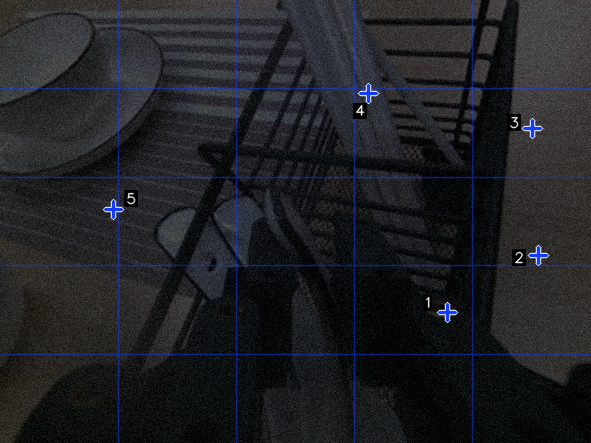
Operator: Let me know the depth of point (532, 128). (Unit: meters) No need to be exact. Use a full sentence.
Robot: The distance from the camera to point (532, 128) comes out to 0.27m.
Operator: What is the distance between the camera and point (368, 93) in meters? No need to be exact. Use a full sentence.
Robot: The depth at point (368, 93) is 0.17m.
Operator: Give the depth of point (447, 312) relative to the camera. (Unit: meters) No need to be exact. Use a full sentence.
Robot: The camera sees point (447, 312) at a depth of 0.07m.
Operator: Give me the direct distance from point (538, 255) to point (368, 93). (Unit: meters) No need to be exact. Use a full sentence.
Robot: Measured point to point, point (538, 255) and point (368, 93) are 0.14m apart.
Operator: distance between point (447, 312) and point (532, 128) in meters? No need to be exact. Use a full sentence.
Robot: A straight line from point (447, 312) to point (532, 128) would be 0.25m long.
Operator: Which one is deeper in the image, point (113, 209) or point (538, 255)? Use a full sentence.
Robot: Of point (538, 255) and point (113, 209), the more remote from the camera is point (113, 209).
